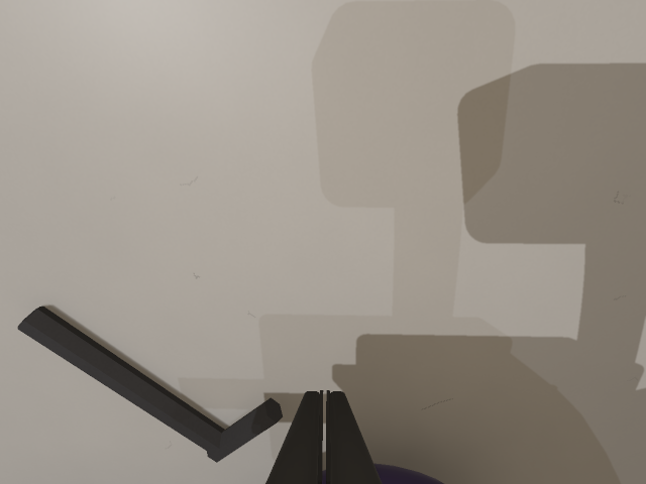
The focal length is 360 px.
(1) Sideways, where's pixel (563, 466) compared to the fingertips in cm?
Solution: Right by 8.5 centimeters.
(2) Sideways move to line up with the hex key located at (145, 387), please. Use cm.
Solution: Left by 5.5 centimeters.
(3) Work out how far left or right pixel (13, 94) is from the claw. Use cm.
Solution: Left by 6.9 centimeters.
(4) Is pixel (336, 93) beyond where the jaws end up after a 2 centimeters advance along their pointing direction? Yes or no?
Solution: No.
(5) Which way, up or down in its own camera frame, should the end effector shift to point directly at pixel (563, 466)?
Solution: Down.
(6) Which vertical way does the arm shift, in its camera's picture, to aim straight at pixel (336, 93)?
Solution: Up.
